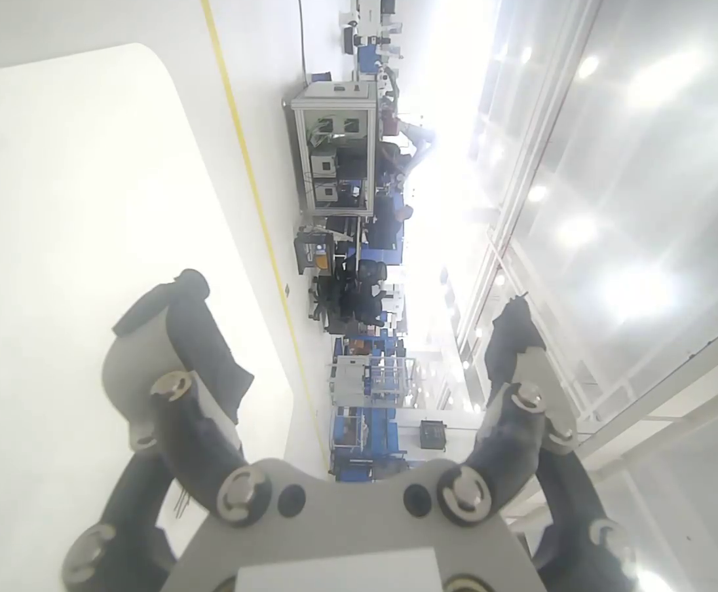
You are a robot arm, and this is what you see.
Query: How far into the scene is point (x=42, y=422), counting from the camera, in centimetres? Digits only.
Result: 24.4
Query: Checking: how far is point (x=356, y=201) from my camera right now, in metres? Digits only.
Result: 3.707
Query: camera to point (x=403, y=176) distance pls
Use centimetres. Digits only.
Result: 379.0
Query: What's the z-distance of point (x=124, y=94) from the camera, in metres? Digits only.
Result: 0.310
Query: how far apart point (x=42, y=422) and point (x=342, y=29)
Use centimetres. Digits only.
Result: 675.3
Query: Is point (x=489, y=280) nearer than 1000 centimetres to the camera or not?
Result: Yes
